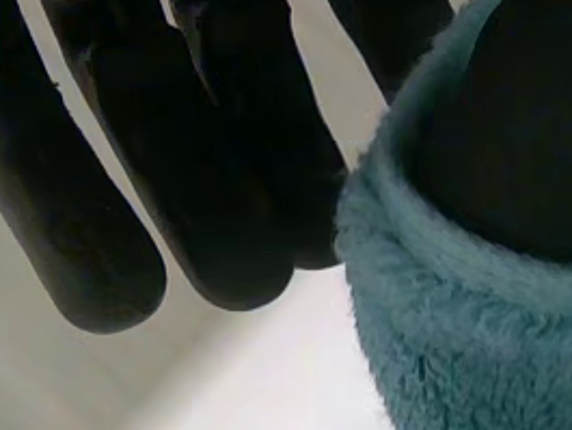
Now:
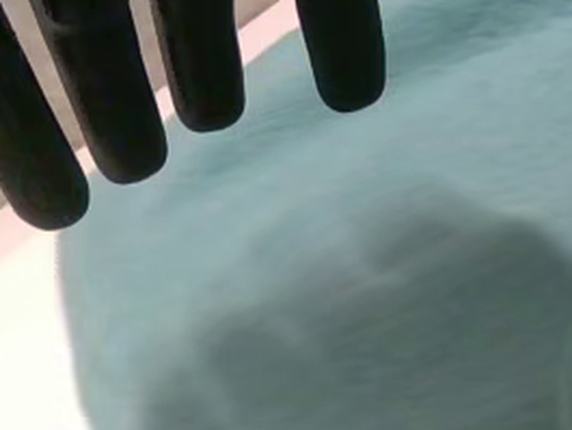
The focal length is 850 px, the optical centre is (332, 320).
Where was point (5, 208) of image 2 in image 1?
out of view
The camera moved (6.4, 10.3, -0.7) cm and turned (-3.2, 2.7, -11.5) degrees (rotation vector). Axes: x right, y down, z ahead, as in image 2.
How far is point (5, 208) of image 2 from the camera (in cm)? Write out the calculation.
In image 1: out of view, so can't triangulate
Depth by eye ≈ 60.6 cm
